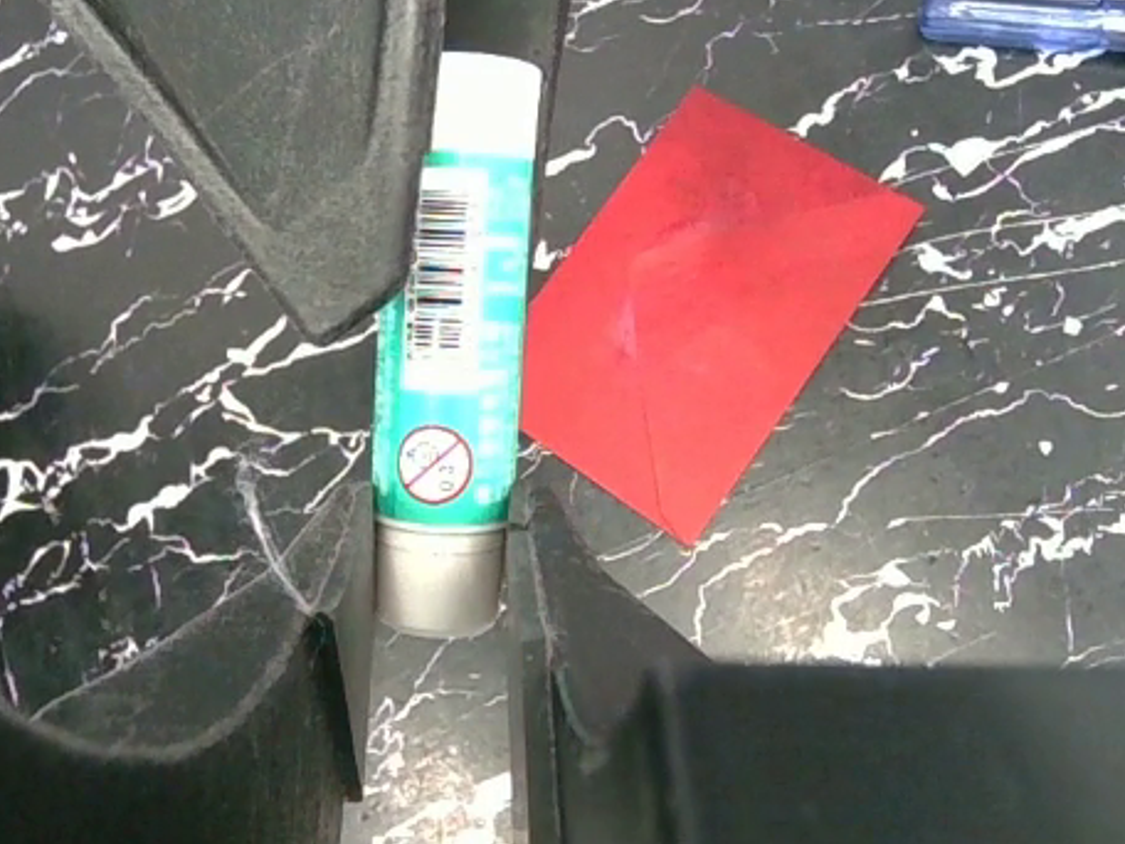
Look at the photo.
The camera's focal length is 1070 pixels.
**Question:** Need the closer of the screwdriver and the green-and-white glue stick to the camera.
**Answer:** The green-and-white glue stick.

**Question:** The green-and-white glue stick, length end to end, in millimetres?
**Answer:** 71 mm.

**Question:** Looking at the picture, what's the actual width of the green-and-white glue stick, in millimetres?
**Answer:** 18 mm.

